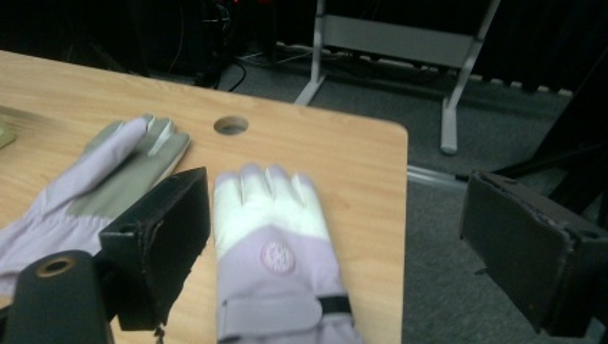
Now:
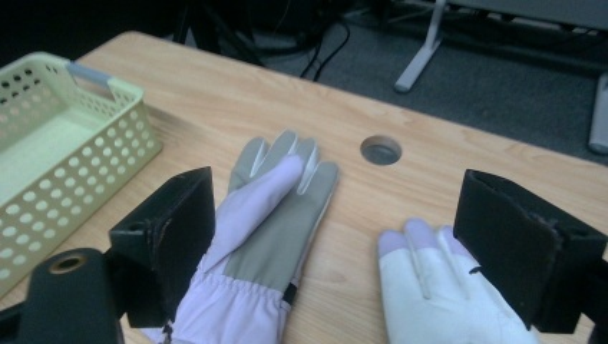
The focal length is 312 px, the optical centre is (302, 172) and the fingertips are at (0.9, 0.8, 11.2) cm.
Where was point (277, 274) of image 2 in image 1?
[119, 209]
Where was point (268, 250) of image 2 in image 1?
[113, 193]
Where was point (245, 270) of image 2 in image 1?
[88, 209]
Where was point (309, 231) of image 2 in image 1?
[155, 178]
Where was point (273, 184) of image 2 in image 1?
[117, 139]
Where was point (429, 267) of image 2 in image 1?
[249, 186]
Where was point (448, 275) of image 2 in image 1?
[262, 188]
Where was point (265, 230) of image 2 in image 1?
[112, 181]
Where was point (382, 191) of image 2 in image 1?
[228, 152]
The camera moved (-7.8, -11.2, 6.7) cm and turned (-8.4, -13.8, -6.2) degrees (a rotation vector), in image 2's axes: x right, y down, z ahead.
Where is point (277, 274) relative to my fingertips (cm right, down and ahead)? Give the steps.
Same point in image 1: (119, 209)
Lens distortion: small
With the camera's turn undone = (119, 209) rotated by (8.4, 13.8, 6.2) degrees = (209, 147)
Disparity in y = 147 - 274 = -127 px
Pixels from centre = 147 - 172 = -25 px
Depth = (focal length * move down - pixels from centre * move ahead) / disparity = (312 * (-11.2) - (-25) * 6.7) / (-127) = (-3494.4 - (-167.5)) / (-127) = -3326.9 / (-127) = 26.2 cm
Right of the camera = (x - centre x) * depth / focal length = (277 - 302) * 26.2 / 312 = -2.1 cm
Down from the camera = (y - centre y) * depth / focal length = (274 - 172) * 26.2 / 312 = 8.6 cm
Offset = (right, down, depth) - fingertips = (-2.1, 8.6, 26.2) - (0.9, 0.8, 11.2) = (-3.0, 7.8, 15.0) cm
Is that point where the fingertips would close? no
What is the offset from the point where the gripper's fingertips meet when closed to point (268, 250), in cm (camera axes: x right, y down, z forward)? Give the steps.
Same point in image 1: (113, 193)
Lens distortion: small
With the camera's turn undone = (113, 193) rotated by (8.4, 13.8, 6.2) degrees = (205, 133)
Disparity in y = 133 - 250 = -117 px
Pixels from centre = 133 - 172 = -39 px
Depth = (focal length * move down - pixels from centre * move ahead) / disparity = (312 * (-11.2) - (-39) * 6.7) / (-117) = (-3494.4 - (-261.3)) / (-117) = -3233.1 / (-117) = 27.6 cm
Right of the camera = (x - centre x) * depth / focal length = (268 - 302) * 27.6 / 312 = -3.0 cm
Down from the camera = (y - centre y) * depth / focal length = (250 - 172) * 27.6 / 312 = 6.9 cm
Offset = (right, down, depth) - fingertips = (-3.0, 6.9, 27.6) - (0.9, 0.8, 11.2) = (-3.9, 6.1, 16.4) cm
Is that point where the fingertips would close? no
